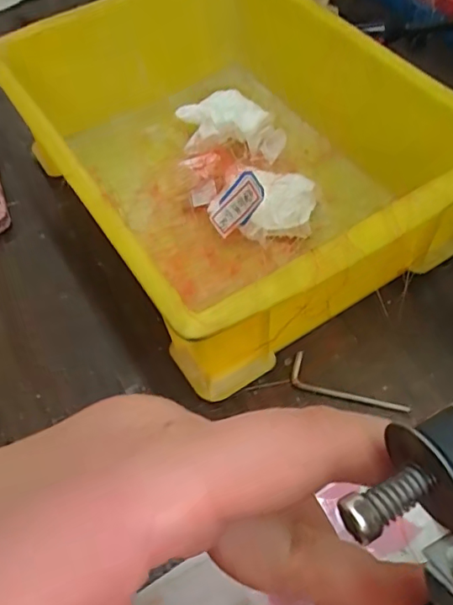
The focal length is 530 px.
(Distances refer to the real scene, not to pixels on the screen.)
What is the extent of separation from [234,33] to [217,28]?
0.74 inches

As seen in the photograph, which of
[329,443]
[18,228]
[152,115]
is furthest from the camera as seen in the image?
[152,115]

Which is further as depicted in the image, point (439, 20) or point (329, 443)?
point (439, 20)

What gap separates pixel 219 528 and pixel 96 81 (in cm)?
31.1

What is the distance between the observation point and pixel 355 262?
211 millimetres

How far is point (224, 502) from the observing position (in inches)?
4.29

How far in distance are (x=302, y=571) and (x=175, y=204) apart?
0.243 metres

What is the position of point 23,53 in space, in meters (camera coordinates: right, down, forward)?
(-0.116, -0.142, 0.314)

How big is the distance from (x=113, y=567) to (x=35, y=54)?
296 millimetres

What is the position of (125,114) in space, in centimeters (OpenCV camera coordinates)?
(-7.1, -13.2, 38.2)

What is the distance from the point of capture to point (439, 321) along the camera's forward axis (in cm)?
27.5

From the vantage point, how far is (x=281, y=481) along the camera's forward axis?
11.3cm

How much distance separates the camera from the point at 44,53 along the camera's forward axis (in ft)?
1.024

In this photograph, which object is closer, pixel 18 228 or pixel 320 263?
pixel 320 263

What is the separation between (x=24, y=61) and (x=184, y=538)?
301 mm

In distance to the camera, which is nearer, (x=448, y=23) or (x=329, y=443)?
(x=329, y=443)

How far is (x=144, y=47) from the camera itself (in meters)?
0.345

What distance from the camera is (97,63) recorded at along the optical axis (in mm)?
333

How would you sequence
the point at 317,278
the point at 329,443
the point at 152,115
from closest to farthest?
the point at 329,443, the point at 317,278, the point at 152,115

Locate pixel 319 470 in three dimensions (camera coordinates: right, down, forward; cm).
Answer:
(2.0, 3.7, 11.4)

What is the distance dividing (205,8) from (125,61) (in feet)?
0.209

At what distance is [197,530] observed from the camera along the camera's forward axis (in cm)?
10.9

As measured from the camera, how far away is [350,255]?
0.689 ft
